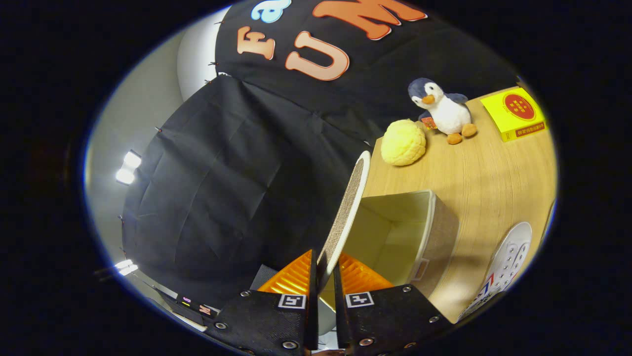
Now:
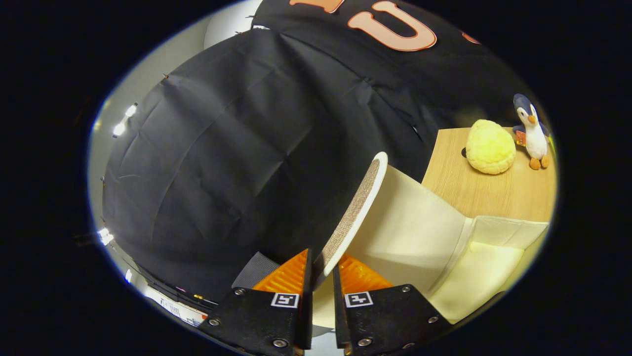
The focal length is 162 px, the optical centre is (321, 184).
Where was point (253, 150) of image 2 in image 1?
[242, 186]
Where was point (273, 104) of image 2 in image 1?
[250, 149]
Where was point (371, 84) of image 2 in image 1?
[319, 116]
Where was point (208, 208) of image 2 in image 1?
[217, 234]
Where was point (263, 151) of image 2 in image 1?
[250, 186]
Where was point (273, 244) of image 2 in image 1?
[272, 257]
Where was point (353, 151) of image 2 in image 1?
[319, 173]
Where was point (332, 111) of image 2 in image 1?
[295, 146]
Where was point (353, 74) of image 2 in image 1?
[304, 112]
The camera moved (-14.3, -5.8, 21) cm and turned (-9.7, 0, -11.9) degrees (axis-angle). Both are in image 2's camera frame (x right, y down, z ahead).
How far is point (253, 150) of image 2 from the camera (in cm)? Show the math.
In image 1: (242, 186)
Lens distortion: too large to triangulate
Estimated depth ≈ 64.7 cm
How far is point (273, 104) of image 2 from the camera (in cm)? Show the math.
In image 1: (250, 149)
Lens distortion: too large to triangulate
Estimated depth ≈ 64.1 cm
